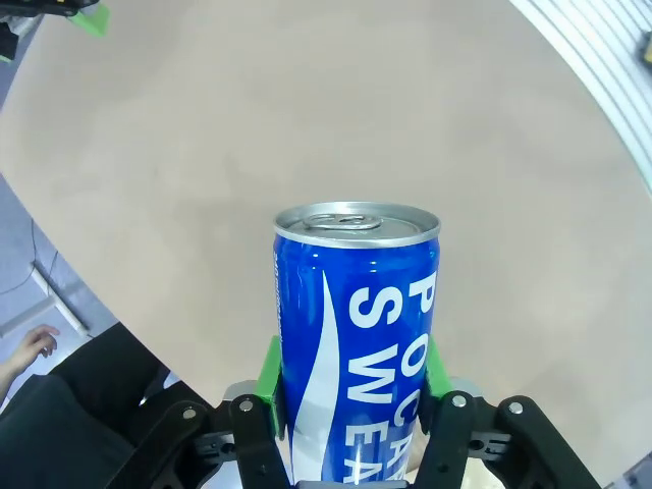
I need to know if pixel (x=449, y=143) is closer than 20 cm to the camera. no
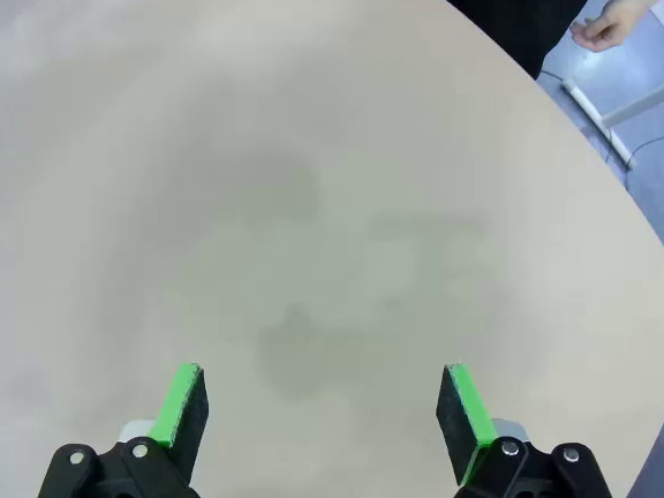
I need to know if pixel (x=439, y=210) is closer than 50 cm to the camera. yes
